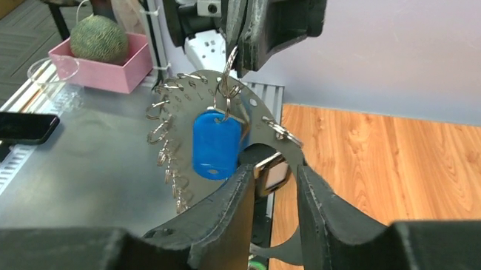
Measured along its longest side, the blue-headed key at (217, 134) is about 3.0 cm.
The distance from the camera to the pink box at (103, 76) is 69.1 cm.
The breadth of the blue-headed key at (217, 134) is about 2.1 cm.
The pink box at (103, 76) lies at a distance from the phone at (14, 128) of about 19.3 cm.
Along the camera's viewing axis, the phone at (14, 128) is 61.8 cm out.
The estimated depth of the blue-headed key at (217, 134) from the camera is 13.7 cm.
